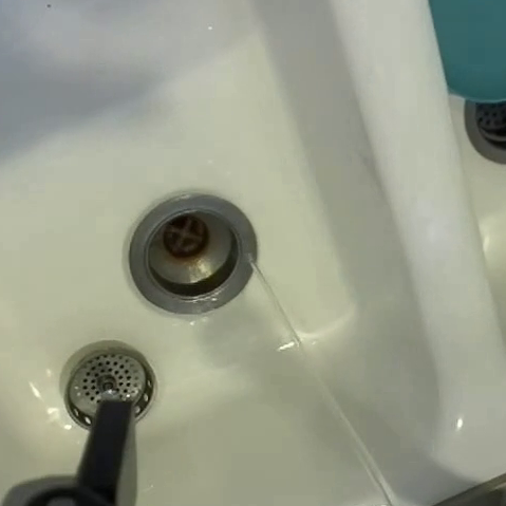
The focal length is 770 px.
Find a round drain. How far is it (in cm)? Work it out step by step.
Pixel: (194, 245)
Edge pixels: (134, 283), (251, 224)
Size in pixels = sqrt((251 - 134)^2 + (283 - 224)^2) = 131 px
Actual size: about 11.4 cm
Distance = focal length * actual size / size in pixels = 770 * 11.4 / 131 = 67.0 cm
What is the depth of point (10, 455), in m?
0.677
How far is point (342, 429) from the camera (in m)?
0.667
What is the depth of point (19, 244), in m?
0.639
